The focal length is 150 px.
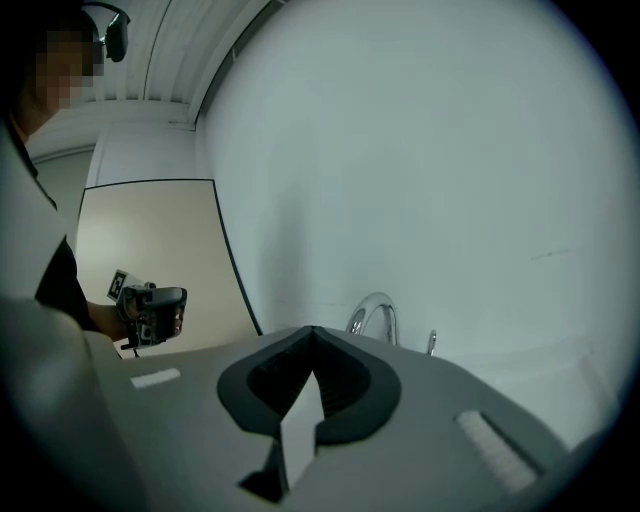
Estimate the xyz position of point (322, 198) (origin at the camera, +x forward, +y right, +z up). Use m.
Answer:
(0.403, 0.019, 0.154)

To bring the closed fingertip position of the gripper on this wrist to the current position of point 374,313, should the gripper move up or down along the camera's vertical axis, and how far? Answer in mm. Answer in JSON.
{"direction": "down", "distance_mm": 99}

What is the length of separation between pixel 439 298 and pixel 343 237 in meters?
0.262

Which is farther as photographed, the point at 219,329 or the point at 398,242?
the point at 219,329

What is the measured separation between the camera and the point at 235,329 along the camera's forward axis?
29.87 inches

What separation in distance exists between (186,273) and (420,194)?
1020 millimetres

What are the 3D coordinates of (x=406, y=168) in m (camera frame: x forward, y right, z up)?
(0.260, 0.187, 0.176)

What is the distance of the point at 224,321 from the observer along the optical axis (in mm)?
733

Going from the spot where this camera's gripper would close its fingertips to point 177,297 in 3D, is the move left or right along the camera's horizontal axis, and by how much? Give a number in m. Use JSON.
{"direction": "left", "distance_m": 0.272}

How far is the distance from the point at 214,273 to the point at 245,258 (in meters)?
0.232

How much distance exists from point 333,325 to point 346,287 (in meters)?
0.147

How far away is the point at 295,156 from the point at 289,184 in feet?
0.307

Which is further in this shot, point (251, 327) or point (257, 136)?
point (251, 327)

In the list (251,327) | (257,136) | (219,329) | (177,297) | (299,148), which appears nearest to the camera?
(177,297)

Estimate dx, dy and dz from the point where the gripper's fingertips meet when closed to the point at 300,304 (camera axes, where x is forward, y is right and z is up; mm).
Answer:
(430, -48, -131)

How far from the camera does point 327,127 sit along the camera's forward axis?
0.349m

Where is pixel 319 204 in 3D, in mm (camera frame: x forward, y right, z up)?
(413, 11, 140)

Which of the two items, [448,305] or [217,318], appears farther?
[217,318]

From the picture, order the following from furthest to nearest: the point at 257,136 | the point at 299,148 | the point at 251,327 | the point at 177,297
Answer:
the point at 251,327 > the point at 257,136 > the point at 299,148 > the point at 177,297

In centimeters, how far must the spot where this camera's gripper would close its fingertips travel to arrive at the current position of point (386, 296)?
28.4

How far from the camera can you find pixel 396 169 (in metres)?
0.273

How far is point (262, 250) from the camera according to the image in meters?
0.639

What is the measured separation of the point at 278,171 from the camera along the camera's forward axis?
0.497 metres

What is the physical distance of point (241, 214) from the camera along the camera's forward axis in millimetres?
716

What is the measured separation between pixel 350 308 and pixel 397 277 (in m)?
0.160

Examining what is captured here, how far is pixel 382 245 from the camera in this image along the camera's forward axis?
12.73 inches

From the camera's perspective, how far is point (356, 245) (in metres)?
0.365
